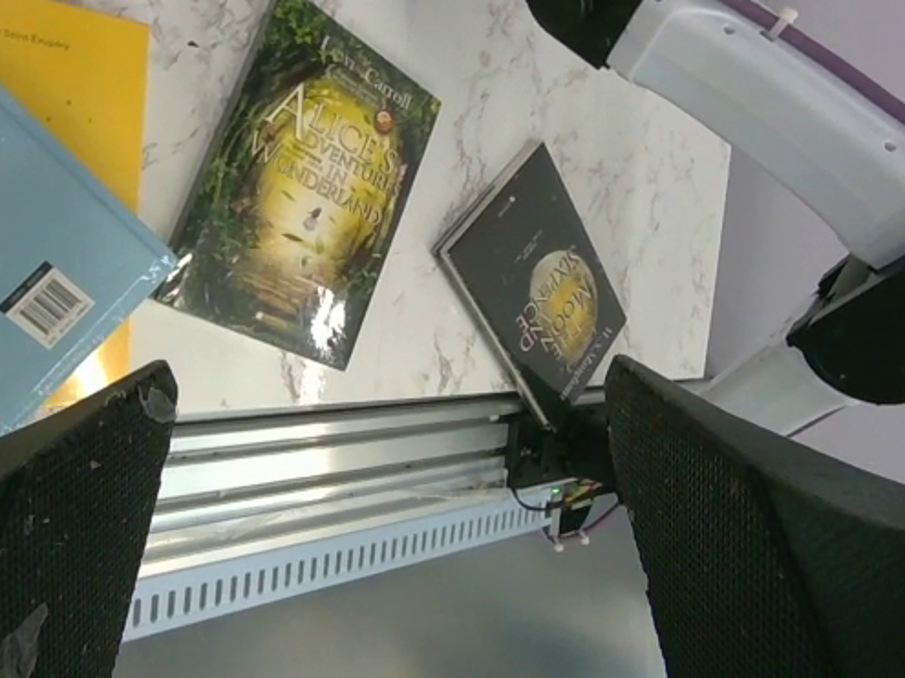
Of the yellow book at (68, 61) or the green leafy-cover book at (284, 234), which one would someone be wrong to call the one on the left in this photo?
the green leafy-cover book
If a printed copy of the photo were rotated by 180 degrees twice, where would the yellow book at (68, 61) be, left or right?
left
